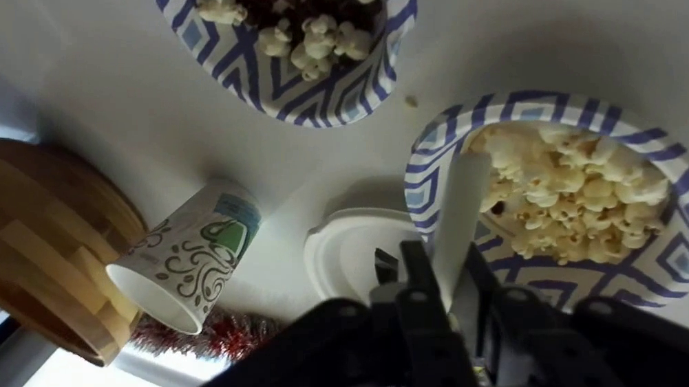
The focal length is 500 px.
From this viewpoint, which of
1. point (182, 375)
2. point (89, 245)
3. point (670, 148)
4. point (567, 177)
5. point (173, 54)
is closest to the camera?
point (670, 148)

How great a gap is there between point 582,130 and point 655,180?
0.039m

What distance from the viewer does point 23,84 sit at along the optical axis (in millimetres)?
534

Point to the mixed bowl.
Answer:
(336, 102)

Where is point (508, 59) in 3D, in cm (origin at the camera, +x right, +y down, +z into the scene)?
(7.9, -6.5, 24.6)

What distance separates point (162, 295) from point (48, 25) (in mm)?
240

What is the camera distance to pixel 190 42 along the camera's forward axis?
0.291 metres

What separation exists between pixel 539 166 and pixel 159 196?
1.424 feet

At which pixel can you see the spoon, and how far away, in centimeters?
(462,214), 14.8 centimeters

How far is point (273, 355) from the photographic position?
4.07 inches

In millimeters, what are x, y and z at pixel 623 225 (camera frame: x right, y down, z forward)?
(149, 17, 268)

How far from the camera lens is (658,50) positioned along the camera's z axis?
21.2 centimetres

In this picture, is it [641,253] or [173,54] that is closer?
[641,253]

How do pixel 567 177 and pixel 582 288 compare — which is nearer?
pixel 567 177

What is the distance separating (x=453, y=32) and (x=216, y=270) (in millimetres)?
263

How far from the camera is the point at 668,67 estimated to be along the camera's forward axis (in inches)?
8.45

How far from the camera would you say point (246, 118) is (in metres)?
0.379

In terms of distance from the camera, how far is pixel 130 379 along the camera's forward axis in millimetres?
1053

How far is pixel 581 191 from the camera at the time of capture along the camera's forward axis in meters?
0.267

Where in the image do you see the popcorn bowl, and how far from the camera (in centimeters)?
(688, 258), 23.8 centimeters
